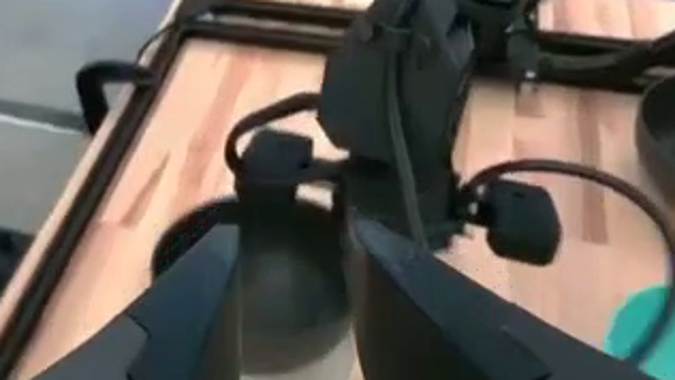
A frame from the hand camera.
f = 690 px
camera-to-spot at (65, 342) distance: 0.597 m.
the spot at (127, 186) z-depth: 0.711 m.
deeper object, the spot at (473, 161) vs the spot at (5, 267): The spot at (5, 267).
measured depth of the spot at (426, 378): 0.079 m.
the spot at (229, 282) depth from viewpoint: 0.085 m.
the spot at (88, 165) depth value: 0.711 m.
